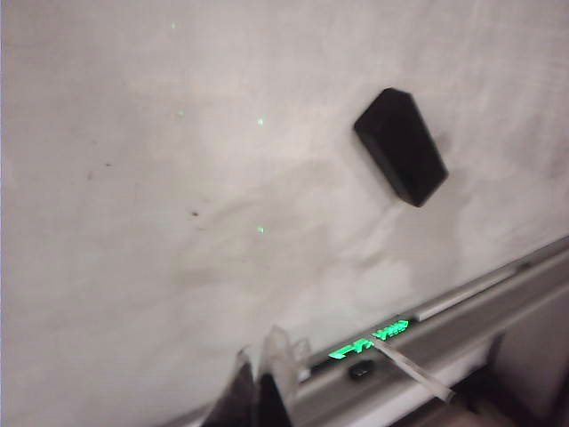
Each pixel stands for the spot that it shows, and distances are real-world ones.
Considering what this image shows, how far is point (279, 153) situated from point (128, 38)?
0.139m

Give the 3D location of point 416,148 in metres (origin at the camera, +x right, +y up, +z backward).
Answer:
(0.121, 0.064, -0.392)

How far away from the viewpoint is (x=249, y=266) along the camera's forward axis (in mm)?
371

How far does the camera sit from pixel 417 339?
0.559 m

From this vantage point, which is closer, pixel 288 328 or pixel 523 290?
pixel 288 328

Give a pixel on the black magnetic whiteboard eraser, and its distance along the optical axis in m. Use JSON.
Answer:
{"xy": [400, 146], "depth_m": 0.378}

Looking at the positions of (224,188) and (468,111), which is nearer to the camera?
(224,188)

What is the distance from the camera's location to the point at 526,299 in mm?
643

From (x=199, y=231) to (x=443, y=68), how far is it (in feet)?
0.926

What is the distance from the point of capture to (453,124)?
0.442 metres

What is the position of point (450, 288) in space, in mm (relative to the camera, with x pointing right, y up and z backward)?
(234, -110, -600)

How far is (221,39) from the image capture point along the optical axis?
27.2cm

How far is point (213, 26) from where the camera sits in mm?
266

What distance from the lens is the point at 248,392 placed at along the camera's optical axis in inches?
3.44

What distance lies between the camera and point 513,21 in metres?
0.421

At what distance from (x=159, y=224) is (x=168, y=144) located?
2.42 inches

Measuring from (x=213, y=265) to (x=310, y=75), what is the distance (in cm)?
17.7

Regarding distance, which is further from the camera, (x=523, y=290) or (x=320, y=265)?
(x=523, y=290)
